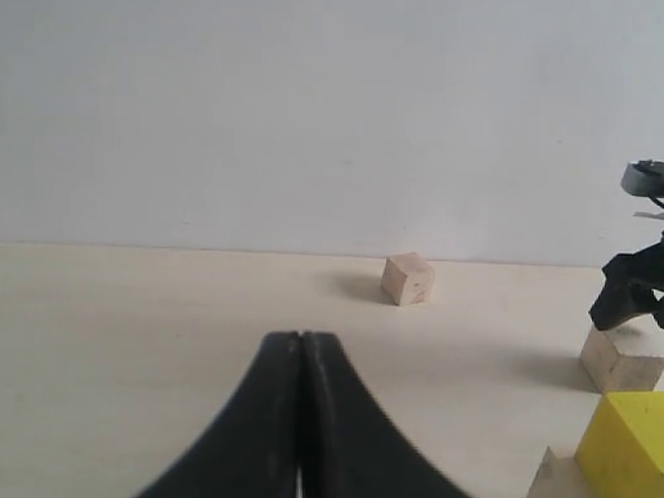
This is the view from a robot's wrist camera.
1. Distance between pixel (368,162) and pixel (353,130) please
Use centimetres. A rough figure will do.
4
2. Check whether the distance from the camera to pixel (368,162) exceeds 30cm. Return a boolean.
true
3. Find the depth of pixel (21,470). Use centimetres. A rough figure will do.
46
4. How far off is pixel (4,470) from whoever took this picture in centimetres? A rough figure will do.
46
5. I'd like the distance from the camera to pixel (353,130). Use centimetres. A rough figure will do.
68
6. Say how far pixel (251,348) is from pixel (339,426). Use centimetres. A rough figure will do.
53
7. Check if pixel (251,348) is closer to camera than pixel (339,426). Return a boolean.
false
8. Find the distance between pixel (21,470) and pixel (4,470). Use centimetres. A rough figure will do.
1
